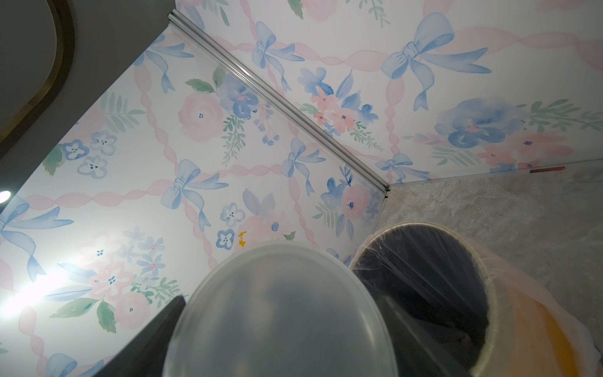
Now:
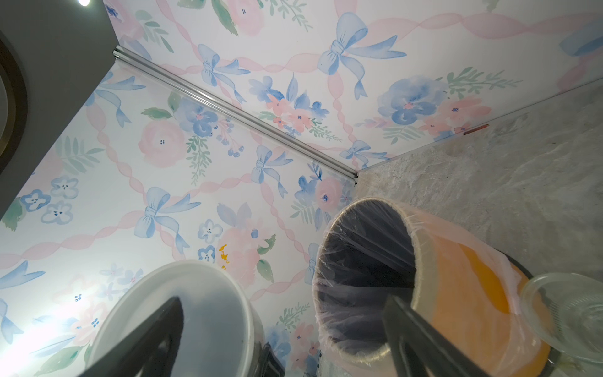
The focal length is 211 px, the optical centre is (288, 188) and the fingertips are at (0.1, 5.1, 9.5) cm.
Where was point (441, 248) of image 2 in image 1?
[519, 304]
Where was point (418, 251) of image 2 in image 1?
[495, 302]
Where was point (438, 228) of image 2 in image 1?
[516, 280]
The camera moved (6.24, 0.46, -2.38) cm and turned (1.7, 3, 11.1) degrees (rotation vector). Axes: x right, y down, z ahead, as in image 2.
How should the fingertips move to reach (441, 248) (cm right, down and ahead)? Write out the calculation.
Match in image 1: (519, 304)
Lens distortion: small
Without the rotation = (519, 304) rotated by (-1.7, -3, -11.1) degrees = (516, 262)
Parallax in x = 516 - 441 = 75 px
Pixels from centre = 516 - 288 = 228 px
Depth = (focal length * move right - pixels from centre * move ahead) / parallax = (211 * 6.24 - 228 * (-2.38)) / 75 = (1316.64 - (-542.64)) / 75 = 1859.28 / 75 = 24.8 cm
Right of the camera ≈ 18.0 cm
Down from the camera ≈ 6.5 cm
Offset = (right, down, depth) - fingertips = (18.0, 6.5, 24.8) - (0.1, 5.1, 9.5) = (17.9, 1.4, 15.3) cm
Between the fingers? no
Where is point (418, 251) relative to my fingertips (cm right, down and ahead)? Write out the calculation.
Match in image 1: (495, 302)
Lens distortion: small
Without the rotation = (495, 302) rotated by (-1.7, -3, -11.1) degrees = (494, 264)
Parallax in x = 494 - 418 = 76 px
Pixels from centre = 494 - 288 = 206 px
Depth = (focal length * move right - pixels from centre * move ahead) / parallax = (211 * 6.24 - 206 * (-2.38)) / 76 = (1316.64 - (-490.28)) / 76 = 1806.92 / 76 = 23.8 cm
Right of the camera ≈ 14.7 cm
Down from the camera ≈ 6.6 cm
Offset = (right, down, depth) - fingertips = (14.7, 6.6, 23.8) - (0.1, 5.1, 9.5) = (14.6, 1.5, 14.3) cm
Between the fingers? no
